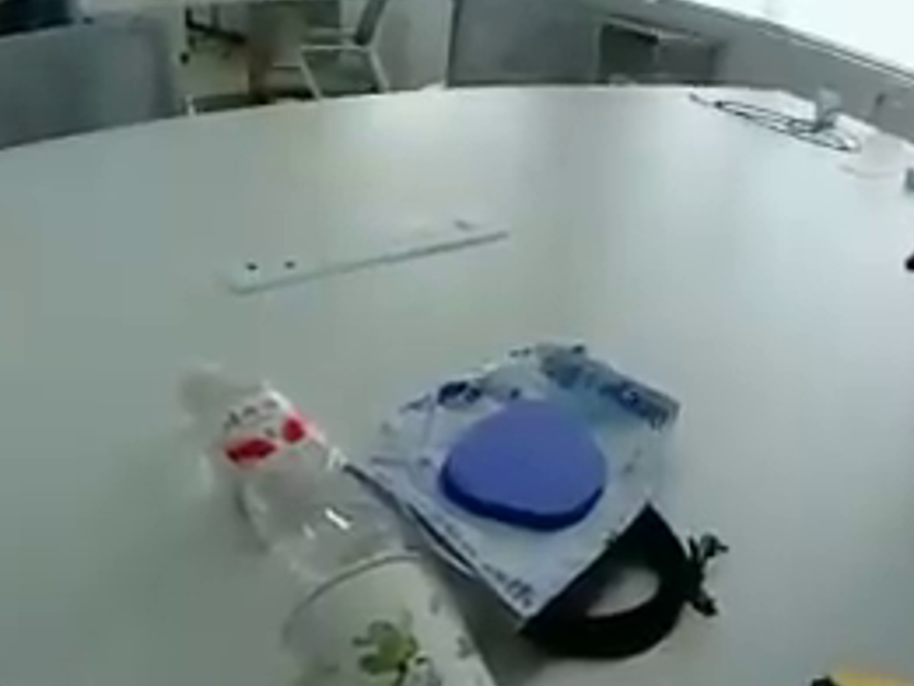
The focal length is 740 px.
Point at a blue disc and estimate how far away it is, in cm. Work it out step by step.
Position in the image: (530, 467)
Edges: (467, 434), (598, 500)
Apparent size = sqrt((598 - 467)**2 + (500 - 434)**2) = 147 px
Real size ~ 7.7 cm
Distance from the camera = focal length * real size / apparent size = 740 * 7.7 / 147 = 38.8 cm
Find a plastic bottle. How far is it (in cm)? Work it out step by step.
Position in the image: (309, 509)
Edges: (243, 510), (325, 438)
Apparent size = sqrt((325 - 243)**2 + (510 - 438)**2) = 109 px
Real size ~ 5.5 cm
Distance from the camera = focal length * real size / apparent size = 740 * 5.5 / 109 = 37.3 cm
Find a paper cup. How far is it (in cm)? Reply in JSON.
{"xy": [390, 649], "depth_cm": 25.9}
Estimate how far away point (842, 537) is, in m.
0.39
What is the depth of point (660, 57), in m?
2.28
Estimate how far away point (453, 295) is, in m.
0.62
